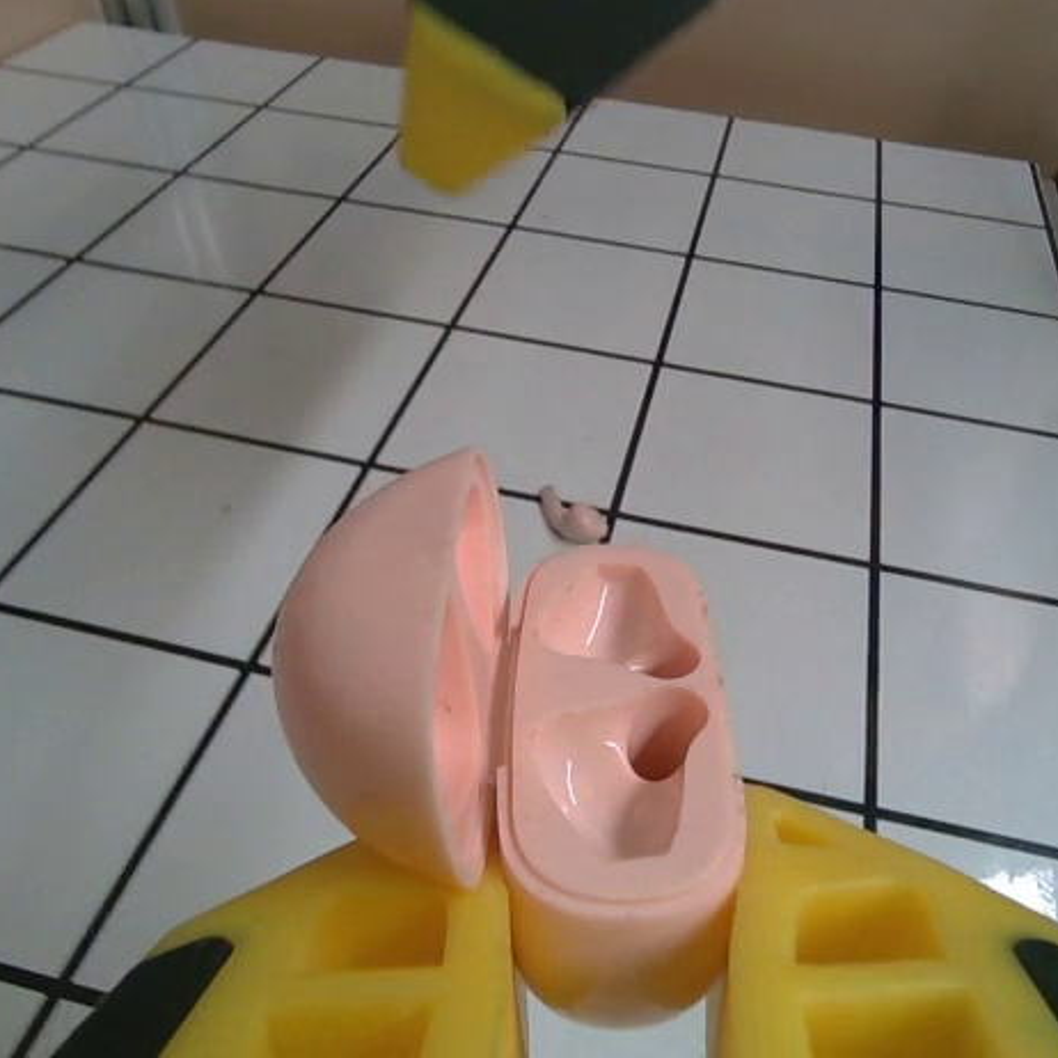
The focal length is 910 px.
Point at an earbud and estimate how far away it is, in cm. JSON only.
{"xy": [573, 511], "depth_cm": 34.4}
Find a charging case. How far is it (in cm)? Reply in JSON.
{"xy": [612, 820], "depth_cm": 7.7}
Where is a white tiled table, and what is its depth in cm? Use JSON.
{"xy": [965, 486], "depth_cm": 37.2}
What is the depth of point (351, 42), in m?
0.706
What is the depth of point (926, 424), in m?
0.398
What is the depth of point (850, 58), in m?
0.635
